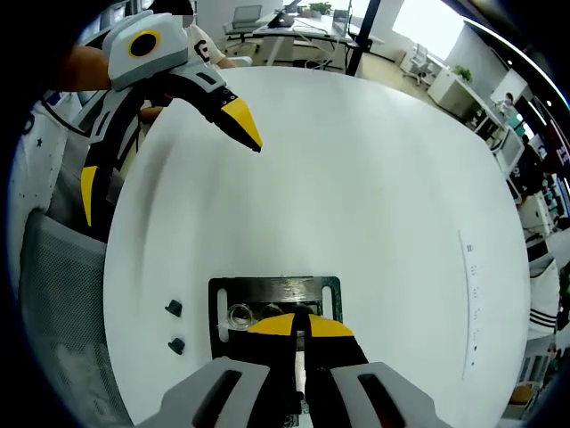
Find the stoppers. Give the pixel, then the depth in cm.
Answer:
(175,308), 15.5 cm

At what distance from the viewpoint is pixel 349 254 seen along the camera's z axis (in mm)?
207

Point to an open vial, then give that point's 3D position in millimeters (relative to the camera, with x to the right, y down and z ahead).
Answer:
[238,313], at (-43, 69, 131)

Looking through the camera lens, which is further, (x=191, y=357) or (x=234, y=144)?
(x=234, y=144)

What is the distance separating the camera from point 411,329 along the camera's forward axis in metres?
0.179

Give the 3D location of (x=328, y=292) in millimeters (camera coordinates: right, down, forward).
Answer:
(36, 70, 187)

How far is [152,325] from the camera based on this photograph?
149mm

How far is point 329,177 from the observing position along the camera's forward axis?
0.243m

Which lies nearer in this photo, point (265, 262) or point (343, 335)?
point (343, 335)

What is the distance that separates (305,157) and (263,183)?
0.072 metres

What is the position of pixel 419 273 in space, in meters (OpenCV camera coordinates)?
(0.170, 0.065, 0.207)

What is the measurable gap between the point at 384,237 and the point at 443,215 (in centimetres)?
14.8

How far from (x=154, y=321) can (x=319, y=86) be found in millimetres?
508

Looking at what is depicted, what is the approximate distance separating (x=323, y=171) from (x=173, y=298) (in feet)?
0.800

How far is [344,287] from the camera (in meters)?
0.192

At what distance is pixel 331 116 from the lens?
29.7cm

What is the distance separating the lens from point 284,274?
0.627 feet

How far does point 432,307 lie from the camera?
0.191 m
